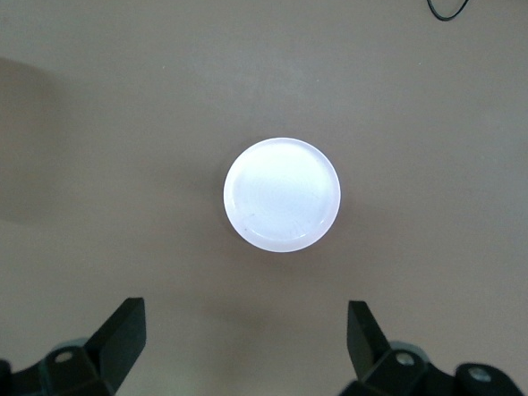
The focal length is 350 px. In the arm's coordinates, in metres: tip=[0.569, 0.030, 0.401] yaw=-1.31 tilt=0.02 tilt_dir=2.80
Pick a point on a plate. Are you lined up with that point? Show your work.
Plate: pixel (281, 194)
Spot straight below the gripper: (265, 187)
Gap right in the picture: about 0.025 m
Gap up in the picture: about -0.011 m
Picture right, in the arm's axes = (cos(yaw), sin(yaw)) = (cos(-1.31), sin(-1.31)) = (0.258, -0.966)
Picture up, in the arm's axes = (-sin(yaw), cos(yaw)) = (0.966, 0.258)
Move = gap right * picture right + gap up * picture up = 0.025 * (0.258, -0.966) + (-0.011) * (0.966, 0.258) = (-0.004, -0.027) m
Goal = tip + move = (0.569, 0.030) + (-0.004, -0.027) = (0.565, 0.003) m
Length of the move = sqrt((-0.004)^2 + (-0.027)^2) = 0.027 m
Lined up (within 0.02 m)? 0.027 >= 0.02, so no
